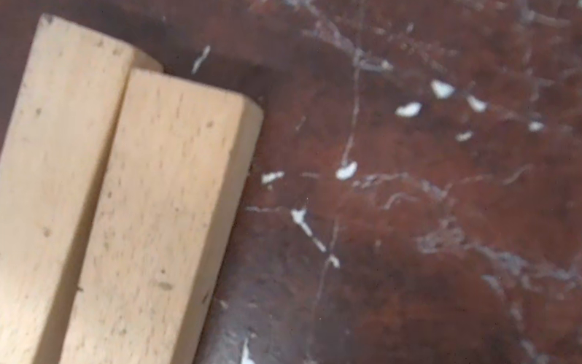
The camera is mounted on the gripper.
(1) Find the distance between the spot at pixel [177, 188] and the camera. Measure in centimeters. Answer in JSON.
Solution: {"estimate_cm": 9.2}
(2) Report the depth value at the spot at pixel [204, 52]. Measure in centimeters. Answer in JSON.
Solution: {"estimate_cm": 10.8}
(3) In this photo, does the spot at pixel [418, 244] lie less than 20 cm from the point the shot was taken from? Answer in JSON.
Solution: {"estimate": true}
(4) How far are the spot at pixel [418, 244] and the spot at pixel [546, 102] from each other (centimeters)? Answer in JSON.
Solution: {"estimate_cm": 3.0}
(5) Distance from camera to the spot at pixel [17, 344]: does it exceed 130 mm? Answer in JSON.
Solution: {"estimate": false}
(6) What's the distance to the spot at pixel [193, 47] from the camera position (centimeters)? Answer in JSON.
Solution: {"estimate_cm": 10.9}
